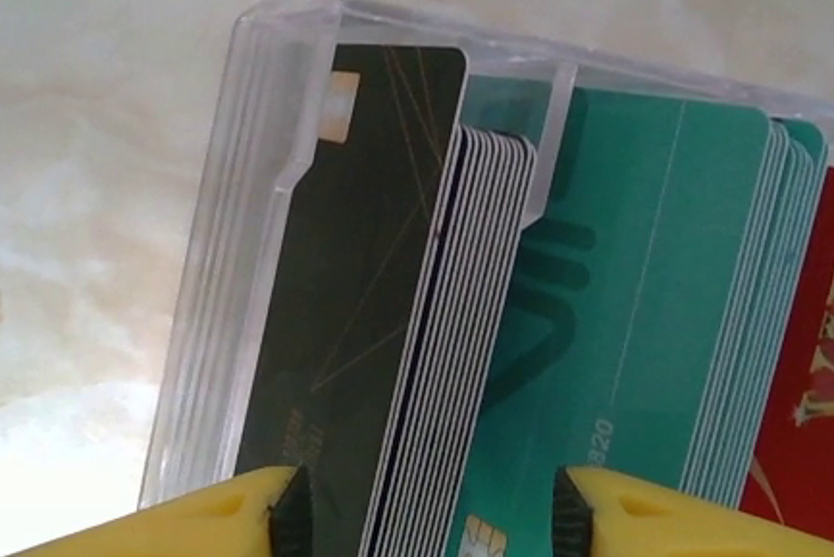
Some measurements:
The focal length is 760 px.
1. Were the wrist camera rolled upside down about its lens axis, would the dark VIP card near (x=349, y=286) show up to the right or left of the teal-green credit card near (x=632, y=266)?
right
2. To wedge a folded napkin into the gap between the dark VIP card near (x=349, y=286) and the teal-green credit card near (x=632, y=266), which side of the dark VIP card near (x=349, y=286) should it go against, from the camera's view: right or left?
right
